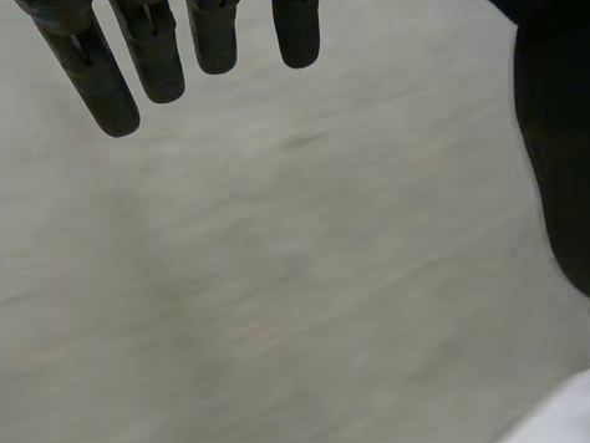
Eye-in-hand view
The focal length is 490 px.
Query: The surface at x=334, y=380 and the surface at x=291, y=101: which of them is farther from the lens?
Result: surface at x=291, y=101
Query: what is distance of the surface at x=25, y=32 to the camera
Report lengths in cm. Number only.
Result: 64.7
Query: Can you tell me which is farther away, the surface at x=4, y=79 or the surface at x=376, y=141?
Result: surface at x=376, y=141
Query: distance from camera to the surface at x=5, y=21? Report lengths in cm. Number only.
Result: 64.2
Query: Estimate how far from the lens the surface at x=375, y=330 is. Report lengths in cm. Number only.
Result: 71.6
